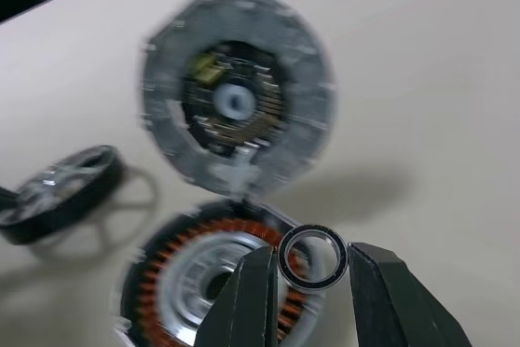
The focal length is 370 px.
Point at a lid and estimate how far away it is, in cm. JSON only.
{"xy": [239, 87], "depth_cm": 16.5}
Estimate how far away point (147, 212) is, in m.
0.23
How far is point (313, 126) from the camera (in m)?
0.16
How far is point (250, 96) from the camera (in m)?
0.17
